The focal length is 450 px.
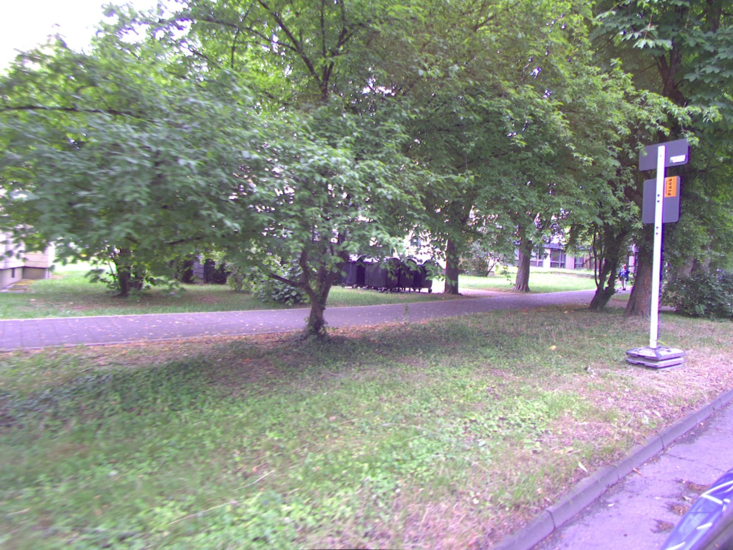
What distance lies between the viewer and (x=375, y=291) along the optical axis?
55.7 ft

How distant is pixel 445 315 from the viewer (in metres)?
10.3

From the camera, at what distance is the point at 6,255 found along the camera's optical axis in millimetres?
3654

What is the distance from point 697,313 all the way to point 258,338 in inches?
520

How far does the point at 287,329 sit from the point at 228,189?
184 inches

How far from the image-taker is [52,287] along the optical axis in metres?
13.5

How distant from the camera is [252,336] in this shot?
23.5ft

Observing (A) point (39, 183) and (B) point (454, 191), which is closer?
(A) point (39, 183)

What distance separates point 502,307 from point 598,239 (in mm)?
3554

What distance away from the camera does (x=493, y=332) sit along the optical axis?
8537mm

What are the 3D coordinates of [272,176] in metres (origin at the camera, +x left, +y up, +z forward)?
(0.73, 0.73, 3.48)

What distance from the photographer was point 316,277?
664 cm

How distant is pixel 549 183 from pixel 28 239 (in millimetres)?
5984

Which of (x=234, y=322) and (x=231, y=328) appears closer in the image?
(x=231, y=328)

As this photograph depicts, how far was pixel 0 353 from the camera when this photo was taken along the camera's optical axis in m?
5.20

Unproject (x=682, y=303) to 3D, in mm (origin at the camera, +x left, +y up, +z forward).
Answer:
(-9844, -847, 14550)

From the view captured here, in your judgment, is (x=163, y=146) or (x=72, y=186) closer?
(x=163, y=146)

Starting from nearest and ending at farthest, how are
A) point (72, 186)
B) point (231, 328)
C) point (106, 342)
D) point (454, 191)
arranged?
point (72, 186), point (454, 191), point (106, 342), point (231, 328)

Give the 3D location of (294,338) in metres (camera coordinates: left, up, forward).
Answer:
(1.09, -0.93, 6.85)

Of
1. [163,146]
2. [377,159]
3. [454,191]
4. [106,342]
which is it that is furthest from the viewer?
[106,342]

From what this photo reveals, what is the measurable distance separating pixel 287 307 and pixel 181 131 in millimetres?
8266

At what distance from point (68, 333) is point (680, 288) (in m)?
15.6

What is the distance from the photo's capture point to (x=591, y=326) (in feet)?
31.7
